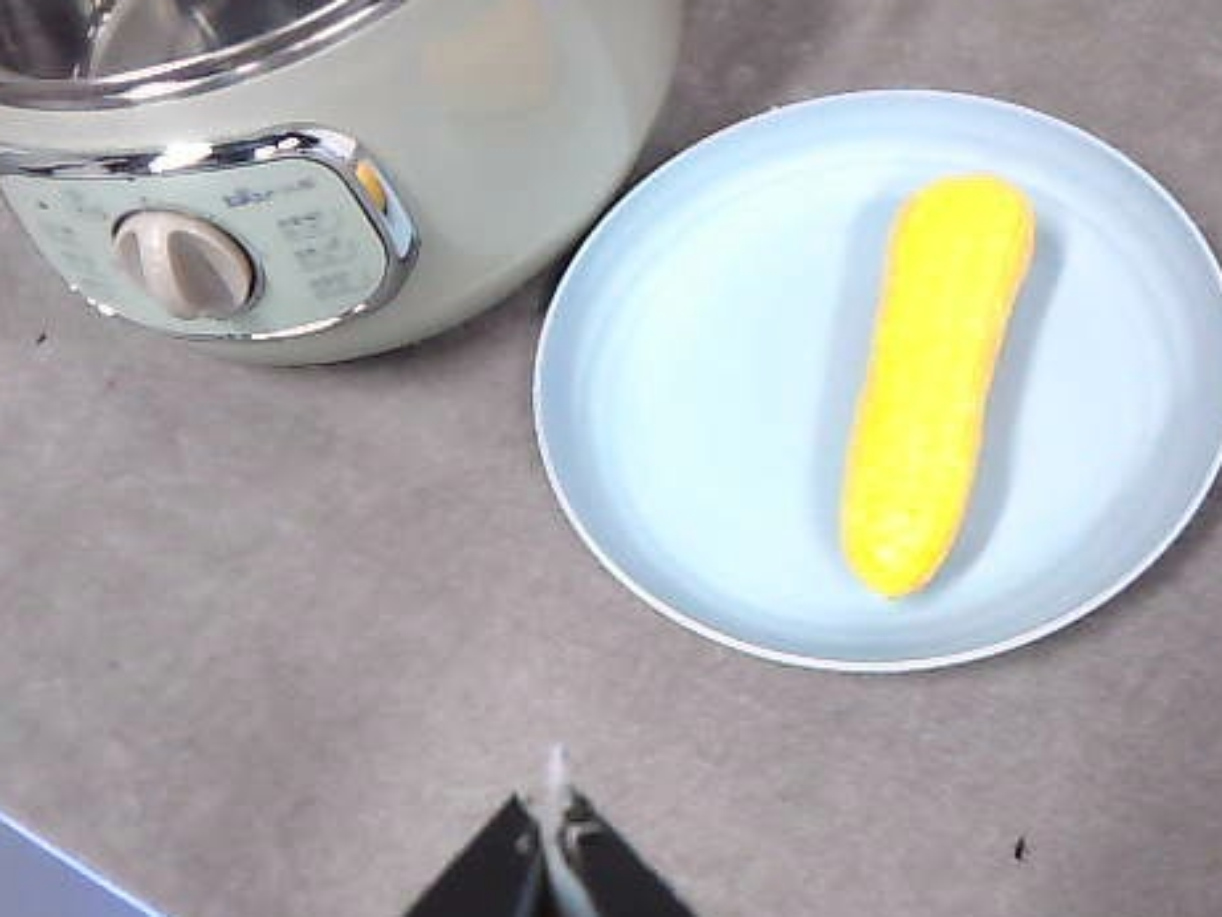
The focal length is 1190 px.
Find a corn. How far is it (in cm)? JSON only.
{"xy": [960, 250], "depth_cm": 34.6}
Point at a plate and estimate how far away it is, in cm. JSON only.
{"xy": [714, 308], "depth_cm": 39.6}
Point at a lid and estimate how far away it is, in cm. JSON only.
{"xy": [6, 30], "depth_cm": 39.7}
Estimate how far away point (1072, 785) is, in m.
0.32
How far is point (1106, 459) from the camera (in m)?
0.35
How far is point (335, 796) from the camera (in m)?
0.36
